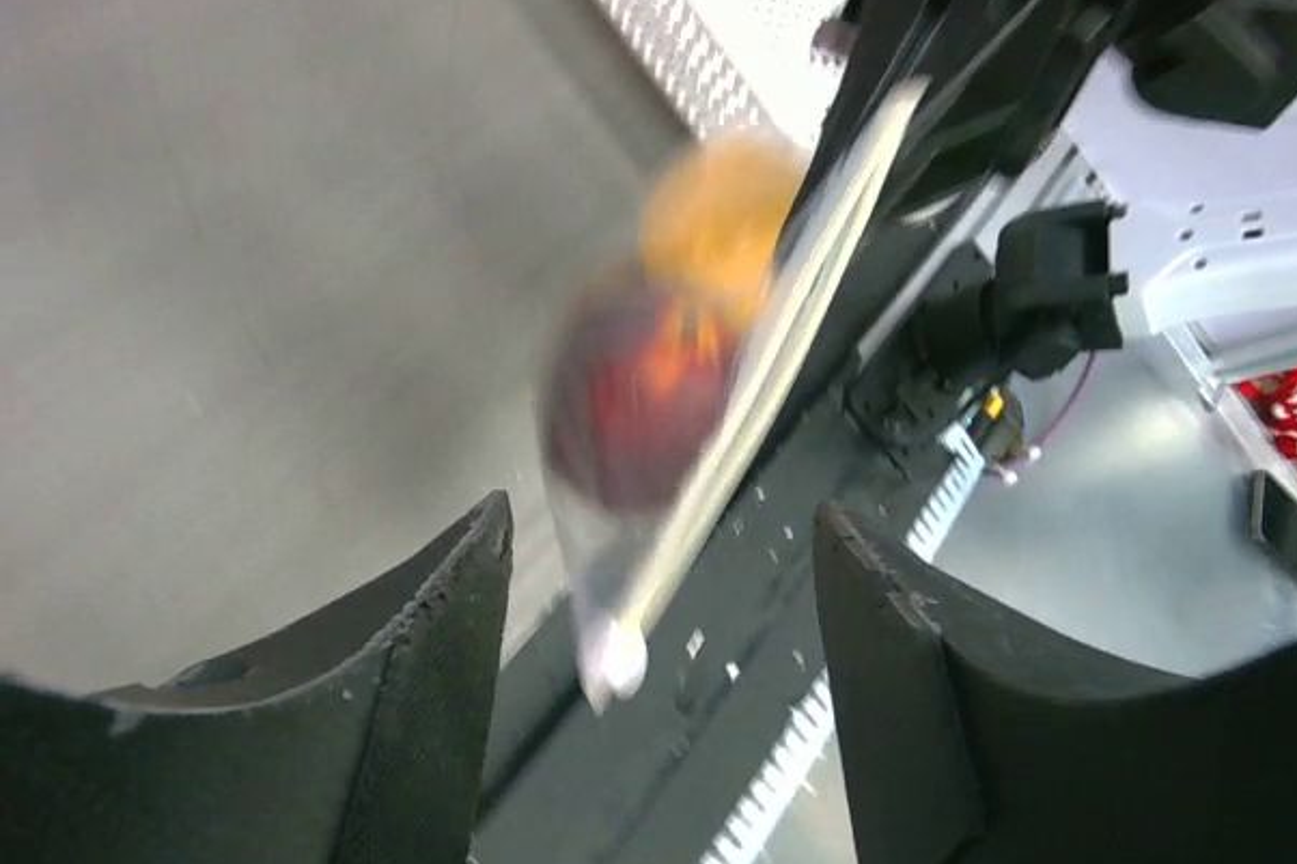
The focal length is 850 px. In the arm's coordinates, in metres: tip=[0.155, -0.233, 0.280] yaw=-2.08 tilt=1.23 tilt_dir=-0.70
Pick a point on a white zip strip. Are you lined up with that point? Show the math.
White zip strip: at (815, 725)
Going straight down, the gripper lands at: (378, 606)
Gap right in the picture ~ 0.242 m
Gap up in the picture ~ -0.055 m
Picture right, in the arm's axes = (cos(yaw), sin(yaw)) = (cos(-2.08), sin(-2.08)) = (-0.487, -0.873)
Picture up, in the arm's axes = (-sin(yaw), cos(yaw)) = (0.873, -0.487)
Move = gap right * picture right + gap up * picture up = 0.242 * (-0.487, -0.873) + (-0.055) * (0.873, -0.487) = (-0.166, -0.184) m
Target = tip + move = (0.155, -0.233) + (-0.166, -0.184) = (-0.011, -0.417) m
Length of the move = sqrt((-0.166)**2 + (-0.184)**2) = 0.248 m
Lined up (within 0.02 m)? 0.248 >= 0.02, so no
